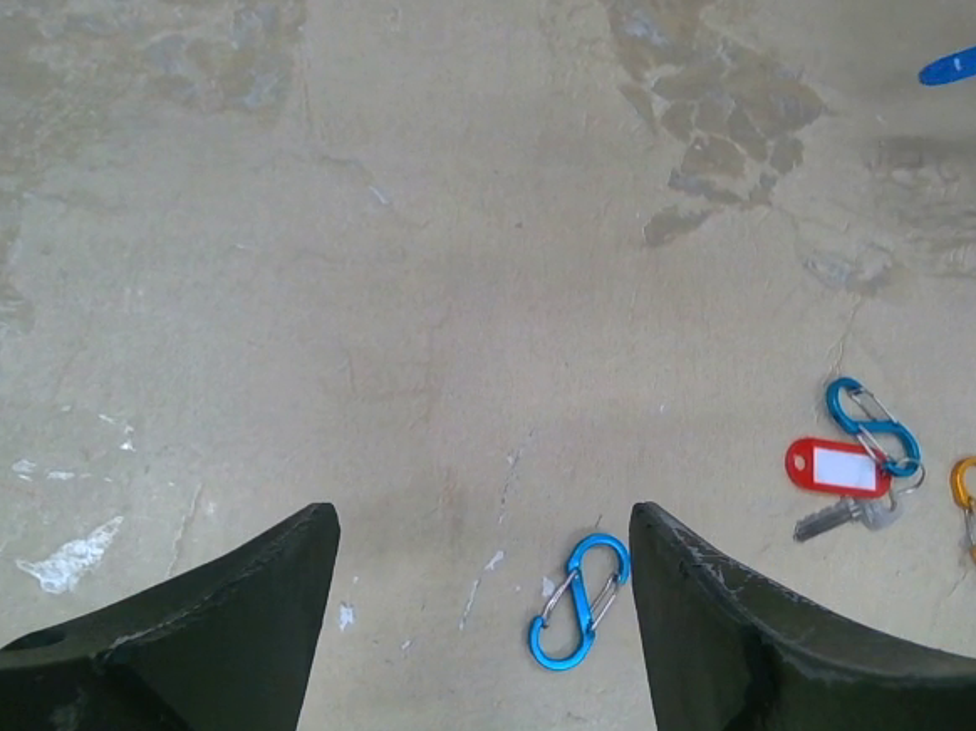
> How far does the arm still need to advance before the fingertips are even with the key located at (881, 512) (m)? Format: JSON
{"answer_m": 0.069}
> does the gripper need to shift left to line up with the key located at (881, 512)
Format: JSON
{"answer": false}
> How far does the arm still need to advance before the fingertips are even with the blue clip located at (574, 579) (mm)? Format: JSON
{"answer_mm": 31}
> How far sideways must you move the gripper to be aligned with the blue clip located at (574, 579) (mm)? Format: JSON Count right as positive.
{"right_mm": 29}
